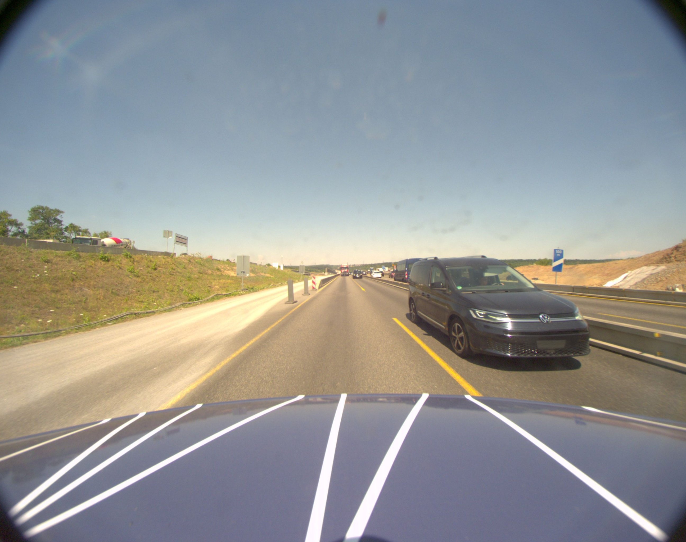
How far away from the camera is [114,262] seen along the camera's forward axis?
1618 cm

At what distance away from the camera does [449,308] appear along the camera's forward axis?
4.97m

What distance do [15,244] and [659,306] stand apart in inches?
1114

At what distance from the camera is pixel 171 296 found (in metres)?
16.3

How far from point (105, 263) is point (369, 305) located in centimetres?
1726

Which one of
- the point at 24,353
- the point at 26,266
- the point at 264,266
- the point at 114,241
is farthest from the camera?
the point at 264,266

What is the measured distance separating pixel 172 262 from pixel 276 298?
12793mm

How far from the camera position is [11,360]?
5299 mm

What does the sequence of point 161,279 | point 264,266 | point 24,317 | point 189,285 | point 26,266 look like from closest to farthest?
point 24,317, point 26,266, point 161,279, point 189,285, point 264,266

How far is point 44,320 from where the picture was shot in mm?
9210

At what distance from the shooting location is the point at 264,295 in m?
18.5

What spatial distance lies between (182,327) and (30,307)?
718 cm

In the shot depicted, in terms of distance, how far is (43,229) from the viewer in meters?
63.3

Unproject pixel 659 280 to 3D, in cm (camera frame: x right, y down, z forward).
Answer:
(3614, 83, 2759)

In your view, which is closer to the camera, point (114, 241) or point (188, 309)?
point (188, 309)

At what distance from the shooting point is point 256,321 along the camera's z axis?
8.56 meters

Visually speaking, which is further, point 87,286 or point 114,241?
point 114,241

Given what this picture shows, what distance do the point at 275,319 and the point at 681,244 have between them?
172ft

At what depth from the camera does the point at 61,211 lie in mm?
67254

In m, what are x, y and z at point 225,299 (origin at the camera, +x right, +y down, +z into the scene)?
(-8.50, 1.84, 17.16)

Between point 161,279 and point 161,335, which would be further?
point 161,279

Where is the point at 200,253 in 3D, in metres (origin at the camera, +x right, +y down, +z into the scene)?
(-19.97, -2.86, 33.49)

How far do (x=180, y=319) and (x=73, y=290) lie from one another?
725 centimetres
